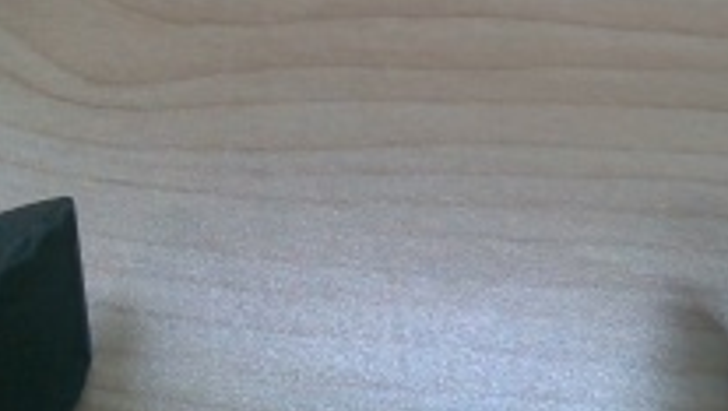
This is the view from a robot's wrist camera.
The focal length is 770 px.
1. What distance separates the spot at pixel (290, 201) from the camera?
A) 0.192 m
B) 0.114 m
B)
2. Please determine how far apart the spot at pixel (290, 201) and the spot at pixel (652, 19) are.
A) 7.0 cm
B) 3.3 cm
A)
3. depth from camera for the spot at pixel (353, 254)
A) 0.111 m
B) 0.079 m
A)
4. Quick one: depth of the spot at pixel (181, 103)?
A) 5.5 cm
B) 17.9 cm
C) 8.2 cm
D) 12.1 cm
D)
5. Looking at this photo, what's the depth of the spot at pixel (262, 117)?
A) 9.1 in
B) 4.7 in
B)
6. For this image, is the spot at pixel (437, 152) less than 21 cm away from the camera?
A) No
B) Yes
B)
